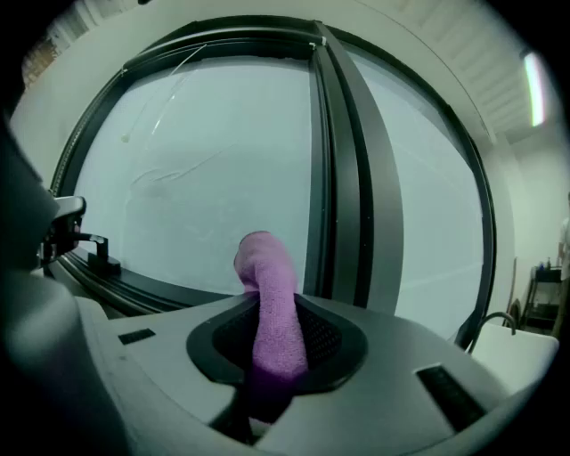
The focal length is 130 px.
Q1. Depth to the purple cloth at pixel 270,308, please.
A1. 83 millimetres

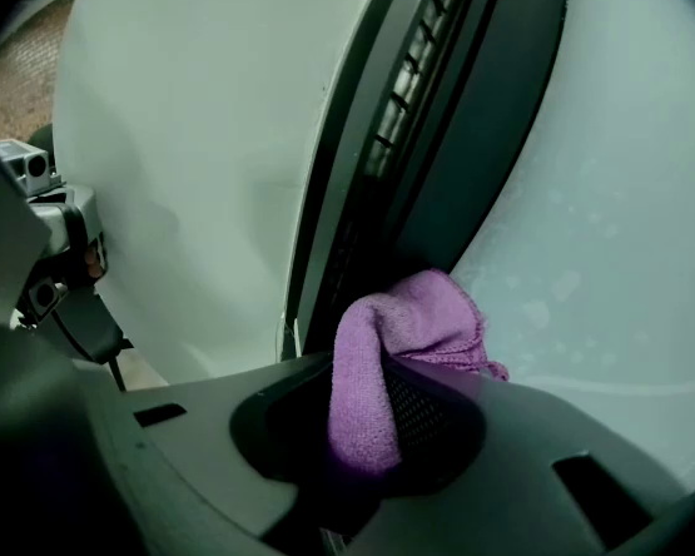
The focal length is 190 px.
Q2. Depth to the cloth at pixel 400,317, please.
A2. 104 millimetres

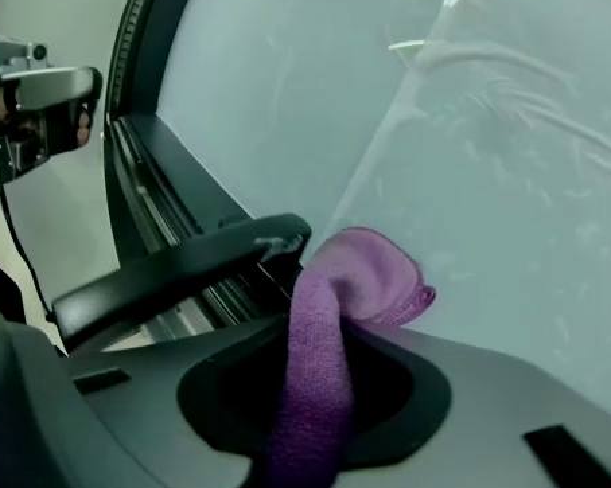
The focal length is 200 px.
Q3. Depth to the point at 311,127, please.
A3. 135 millimetres

